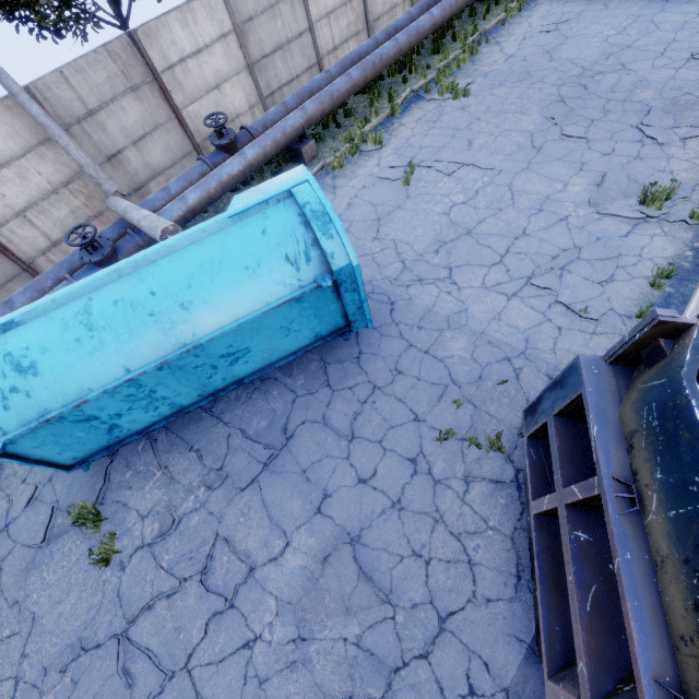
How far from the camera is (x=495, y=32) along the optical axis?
42.4ft

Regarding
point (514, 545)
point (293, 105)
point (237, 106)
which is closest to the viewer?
point (514, 545)

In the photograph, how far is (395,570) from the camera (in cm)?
452

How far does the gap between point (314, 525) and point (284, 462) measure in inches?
43.1

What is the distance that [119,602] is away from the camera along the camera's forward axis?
5031 mm

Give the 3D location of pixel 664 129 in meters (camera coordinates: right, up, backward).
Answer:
(7.22, 5.04, -8.01)

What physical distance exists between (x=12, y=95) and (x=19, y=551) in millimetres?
9095

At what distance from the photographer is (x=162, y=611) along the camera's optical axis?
4.83 m

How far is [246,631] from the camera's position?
4512mm

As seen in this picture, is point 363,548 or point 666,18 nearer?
point 363,548

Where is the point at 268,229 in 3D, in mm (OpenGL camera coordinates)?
(-1096, 1611, -4707)

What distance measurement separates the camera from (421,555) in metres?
4.55

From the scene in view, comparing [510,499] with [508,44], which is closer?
[510,499]

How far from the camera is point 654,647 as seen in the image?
212 cm

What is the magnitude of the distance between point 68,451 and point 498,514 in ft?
20.8

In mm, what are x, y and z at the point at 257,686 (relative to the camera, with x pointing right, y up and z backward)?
(-1106, -4037, -4188)

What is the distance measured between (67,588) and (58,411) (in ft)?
9.49

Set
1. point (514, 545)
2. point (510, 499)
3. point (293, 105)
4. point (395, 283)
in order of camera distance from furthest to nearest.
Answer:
point (293, 105) > point (395, 283) > point (510, 499) > point (514, 545)

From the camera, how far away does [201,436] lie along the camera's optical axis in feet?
20.3

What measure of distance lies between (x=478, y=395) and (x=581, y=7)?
16.0m

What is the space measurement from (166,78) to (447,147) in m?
7.86

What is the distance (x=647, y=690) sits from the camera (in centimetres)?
203

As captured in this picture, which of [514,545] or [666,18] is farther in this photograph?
[666,18]
